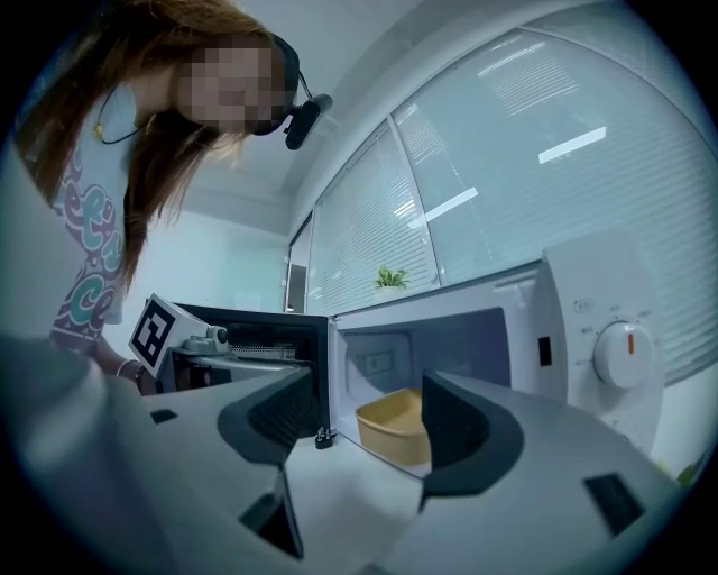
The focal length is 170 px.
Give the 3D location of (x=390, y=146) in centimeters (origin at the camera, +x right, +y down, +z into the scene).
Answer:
(16.3, -80.3, 78.9)

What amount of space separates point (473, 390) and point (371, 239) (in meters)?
0.789

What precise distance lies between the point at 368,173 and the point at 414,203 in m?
0.527

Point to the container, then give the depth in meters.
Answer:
(396, 426), 0.221 meters

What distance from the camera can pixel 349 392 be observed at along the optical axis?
12.28 inches

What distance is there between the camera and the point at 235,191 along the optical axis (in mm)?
1957

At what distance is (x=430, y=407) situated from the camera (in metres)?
0.078

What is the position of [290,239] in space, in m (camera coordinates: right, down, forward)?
(-1.000, -0.662, 2.183)

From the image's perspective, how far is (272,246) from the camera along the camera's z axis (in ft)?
6.939

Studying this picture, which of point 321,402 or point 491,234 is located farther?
point 491,234

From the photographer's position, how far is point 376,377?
39.5cm

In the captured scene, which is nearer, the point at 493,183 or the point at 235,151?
the point at 493,183

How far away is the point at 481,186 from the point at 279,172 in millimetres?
2711

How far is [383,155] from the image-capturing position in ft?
2.744

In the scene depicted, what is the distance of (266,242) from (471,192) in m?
2.364

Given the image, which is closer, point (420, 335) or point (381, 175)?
point (420, 335)

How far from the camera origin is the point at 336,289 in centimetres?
99.1

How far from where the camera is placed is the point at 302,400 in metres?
0.077
